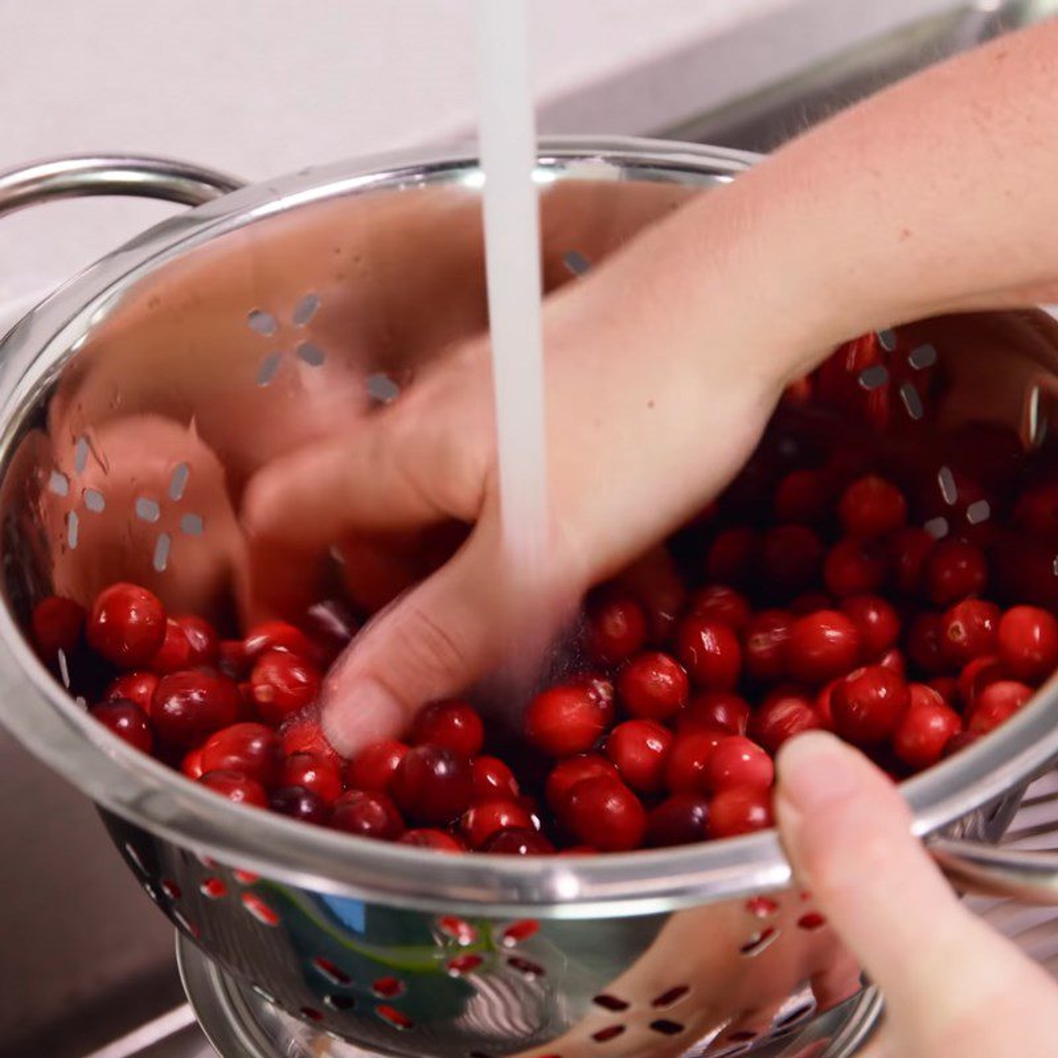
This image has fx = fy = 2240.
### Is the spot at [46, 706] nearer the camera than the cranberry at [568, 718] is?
yes

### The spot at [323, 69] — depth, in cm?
57.2cm

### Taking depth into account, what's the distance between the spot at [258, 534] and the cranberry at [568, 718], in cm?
7.7cm

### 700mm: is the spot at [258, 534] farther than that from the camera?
no

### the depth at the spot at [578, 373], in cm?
44.2cm

